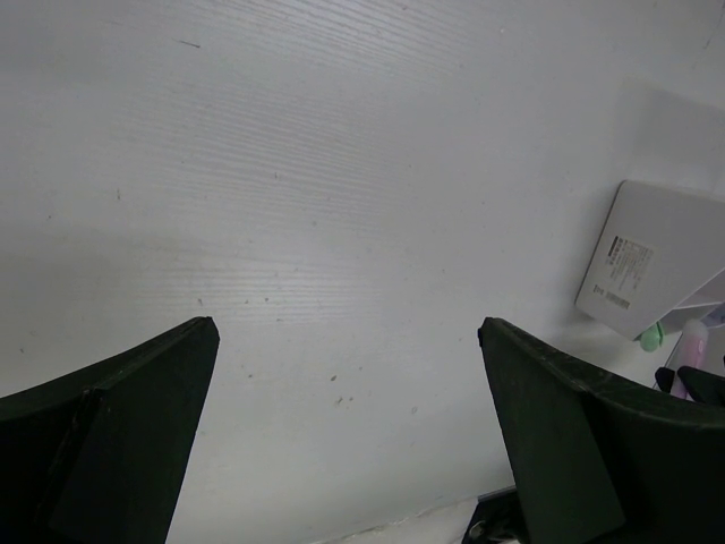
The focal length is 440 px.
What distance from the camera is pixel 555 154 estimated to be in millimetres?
374

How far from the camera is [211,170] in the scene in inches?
9.94

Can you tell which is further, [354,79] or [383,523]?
[383,523]

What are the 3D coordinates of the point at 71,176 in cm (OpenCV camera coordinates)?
(-14.9, -5.2, 22.2)

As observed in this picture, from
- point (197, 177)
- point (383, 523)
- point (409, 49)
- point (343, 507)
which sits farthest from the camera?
point (383, 523)

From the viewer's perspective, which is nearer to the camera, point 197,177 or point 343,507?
point 197,177

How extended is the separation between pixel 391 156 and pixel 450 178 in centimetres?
5.6

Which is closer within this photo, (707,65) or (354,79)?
(354,79)

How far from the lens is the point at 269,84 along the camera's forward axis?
9.75 inches

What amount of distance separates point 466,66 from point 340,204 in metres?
0.127

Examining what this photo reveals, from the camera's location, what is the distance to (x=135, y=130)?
0.746ft

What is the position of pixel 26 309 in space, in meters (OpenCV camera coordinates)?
(-0.184, 0.017, 0.238)

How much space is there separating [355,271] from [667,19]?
0.339 metres

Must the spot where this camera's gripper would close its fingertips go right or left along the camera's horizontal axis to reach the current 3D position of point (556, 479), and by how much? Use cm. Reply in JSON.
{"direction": "right", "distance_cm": 4.7}

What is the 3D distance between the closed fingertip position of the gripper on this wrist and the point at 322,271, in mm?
169

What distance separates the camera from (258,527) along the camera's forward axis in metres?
0.397

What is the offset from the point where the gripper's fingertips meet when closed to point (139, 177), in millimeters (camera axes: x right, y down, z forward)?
(-116, -71, 88)

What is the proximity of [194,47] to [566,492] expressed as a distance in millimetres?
246

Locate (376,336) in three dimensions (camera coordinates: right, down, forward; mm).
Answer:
(9, 47, 366)

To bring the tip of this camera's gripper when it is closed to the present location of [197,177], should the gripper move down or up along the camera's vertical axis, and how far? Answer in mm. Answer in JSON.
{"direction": "up", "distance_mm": 74}

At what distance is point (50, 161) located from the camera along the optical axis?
216 mm

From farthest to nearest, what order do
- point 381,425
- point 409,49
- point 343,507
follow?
1. point 343,507
2. point 381,425
3. point 409,49

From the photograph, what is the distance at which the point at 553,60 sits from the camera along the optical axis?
0.332 metres

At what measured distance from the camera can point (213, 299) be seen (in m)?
0.286

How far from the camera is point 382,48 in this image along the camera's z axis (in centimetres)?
26.8

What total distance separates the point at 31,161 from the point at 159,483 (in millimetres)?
186

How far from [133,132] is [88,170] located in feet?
0.098
